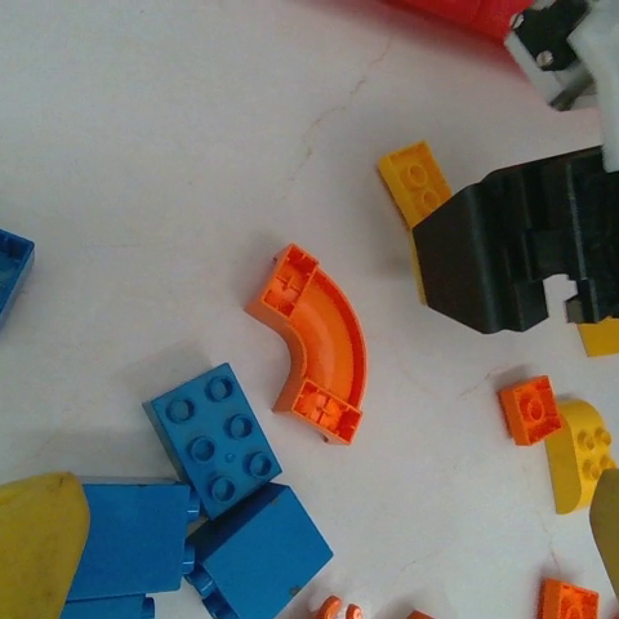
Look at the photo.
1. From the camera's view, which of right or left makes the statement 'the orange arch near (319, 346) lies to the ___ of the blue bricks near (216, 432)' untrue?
left
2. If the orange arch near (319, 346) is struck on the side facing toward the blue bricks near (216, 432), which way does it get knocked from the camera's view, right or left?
right
